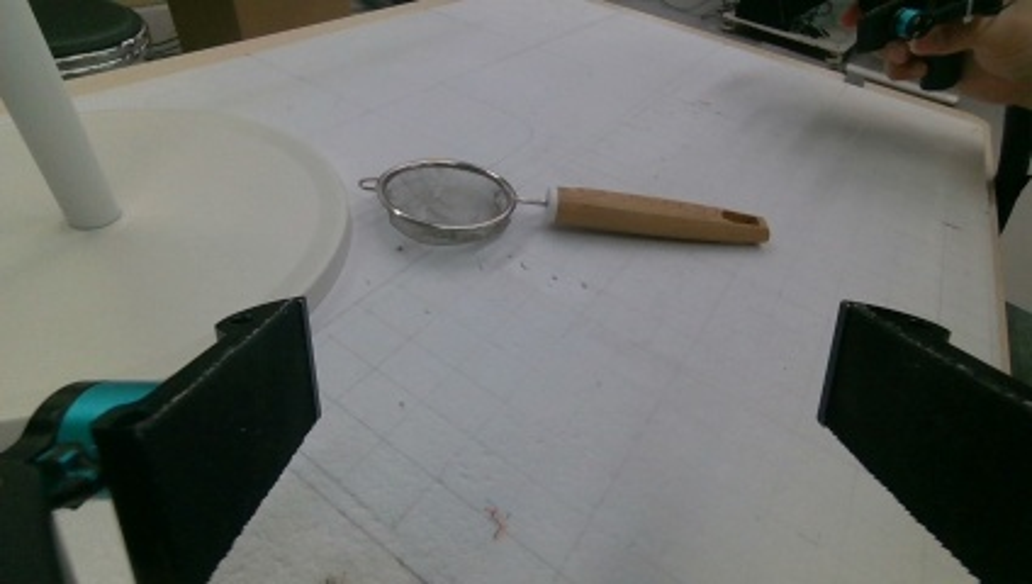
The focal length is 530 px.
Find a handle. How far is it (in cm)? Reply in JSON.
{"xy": [597, 210], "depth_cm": 27.4}
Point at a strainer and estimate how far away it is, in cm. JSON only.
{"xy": [449, 200], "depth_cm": 29.0}
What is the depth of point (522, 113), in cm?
38.6
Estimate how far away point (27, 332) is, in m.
0.180
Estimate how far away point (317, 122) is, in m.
0.335
